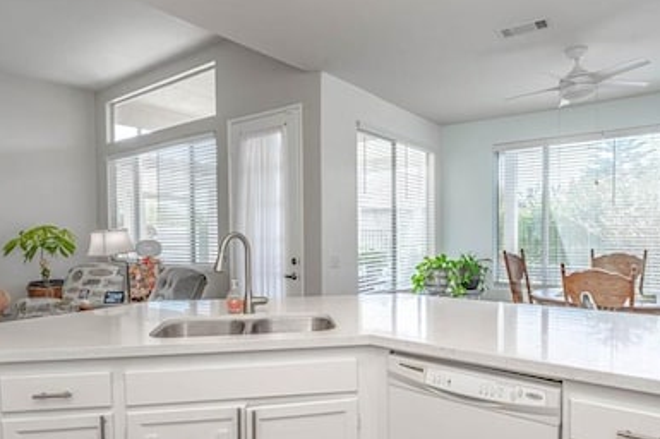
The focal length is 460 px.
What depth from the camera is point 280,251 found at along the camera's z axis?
417 centimetres

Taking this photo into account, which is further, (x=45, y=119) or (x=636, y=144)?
(x=45, y=119)

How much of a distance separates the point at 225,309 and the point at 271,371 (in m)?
0.73

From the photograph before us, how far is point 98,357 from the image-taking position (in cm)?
154

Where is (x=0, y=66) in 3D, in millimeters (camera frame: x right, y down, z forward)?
(-3791, -1753, 5543)

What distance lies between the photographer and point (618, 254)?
4125 millimetres

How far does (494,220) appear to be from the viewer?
5.50 metres

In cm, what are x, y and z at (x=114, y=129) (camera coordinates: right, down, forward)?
(-287, -118, 631)

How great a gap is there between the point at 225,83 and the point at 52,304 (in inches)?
118

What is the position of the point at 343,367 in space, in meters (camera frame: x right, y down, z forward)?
(0.05, 0.55, 1.68)

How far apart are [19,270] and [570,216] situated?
660cm

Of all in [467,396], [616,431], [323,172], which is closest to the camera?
[616,431]

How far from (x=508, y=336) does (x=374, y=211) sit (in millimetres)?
3175

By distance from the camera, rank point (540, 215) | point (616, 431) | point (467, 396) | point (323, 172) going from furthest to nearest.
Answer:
1. point (540, 215)
2. point (323, 172)
3. point (467, 396)
4. point (616, 431)

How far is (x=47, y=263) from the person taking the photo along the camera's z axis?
5.95 m

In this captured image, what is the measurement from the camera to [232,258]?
453 centimetres

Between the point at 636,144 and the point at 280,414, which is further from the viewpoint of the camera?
the point at 636,144

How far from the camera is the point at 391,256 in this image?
4930 millimetres

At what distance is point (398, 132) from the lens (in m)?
5.05

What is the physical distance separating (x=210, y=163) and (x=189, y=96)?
1.01m

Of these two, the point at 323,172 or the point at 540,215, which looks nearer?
the point at 323,172

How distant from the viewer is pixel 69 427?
1.54m

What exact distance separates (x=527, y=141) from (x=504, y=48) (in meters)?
2.11
